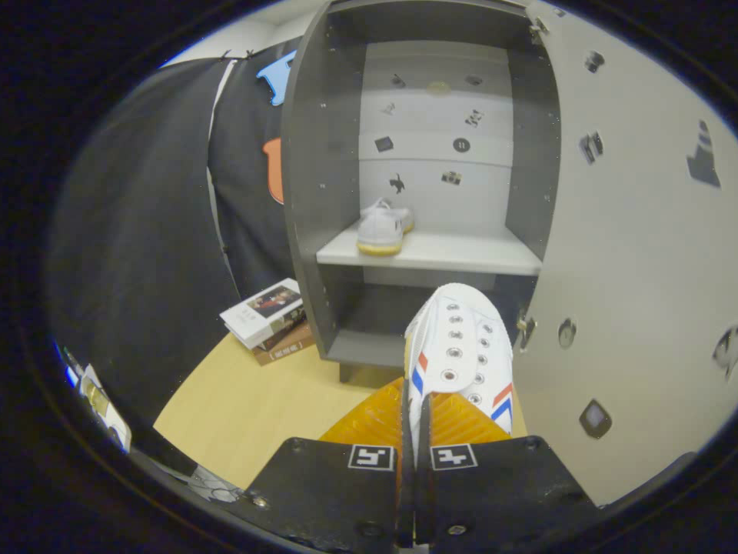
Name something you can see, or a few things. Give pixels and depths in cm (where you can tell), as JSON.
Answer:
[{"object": "white shoe", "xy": [461, 347]}, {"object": "wooden floor", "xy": [255, 400], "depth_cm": 47.9}, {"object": "grey shoe cabinet", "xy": [309, 192], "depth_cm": 34.8}]

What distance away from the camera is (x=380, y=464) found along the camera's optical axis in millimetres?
59

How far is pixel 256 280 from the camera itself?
969 mm

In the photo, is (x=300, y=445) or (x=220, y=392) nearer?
(x=300, y=445)

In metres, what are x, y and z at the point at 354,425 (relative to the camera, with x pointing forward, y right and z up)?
(0.092, -0.009, -0.073)

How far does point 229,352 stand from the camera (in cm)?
64.3

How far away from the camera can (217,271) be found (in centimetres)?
91.9

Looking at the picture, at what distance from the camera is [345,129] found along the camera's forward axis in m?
0.42

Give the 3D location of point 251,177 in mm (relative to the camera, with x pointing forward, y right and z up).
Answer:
(797, -450, 419)

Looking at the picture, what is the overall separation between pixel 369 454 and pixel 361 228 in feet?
1.06

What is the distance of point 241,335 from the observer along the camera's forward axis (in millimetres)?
548

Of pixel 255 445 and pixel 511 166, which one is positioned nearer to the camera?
pixel 255 445

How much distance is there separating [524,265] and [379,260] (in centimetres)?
21.2

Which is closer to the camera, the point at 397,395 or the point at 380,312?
the point at 397,395

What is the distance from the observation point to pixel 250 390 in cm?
50.7

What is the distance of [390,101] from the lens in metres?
0.44

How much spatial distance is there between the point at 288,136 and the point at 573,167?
0.36 metres

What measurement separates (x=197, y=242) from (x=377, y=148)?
0.79m
